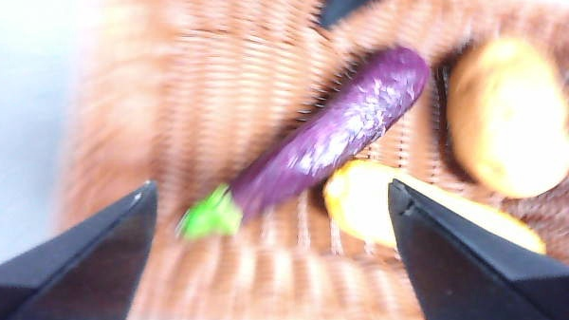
After rotating the photo 90 degrees clockwise, is the corn near (367, 201) lower or higher than the potato near (507, 117)? Format: JSON
Answer:
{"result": "higher"}
In the horizontal range covered by the potato near (507, 117) and the corn near (367, 201), is the potato near (507, 117) at the left or right end? Format: JSON
Answer:
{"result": "right"}
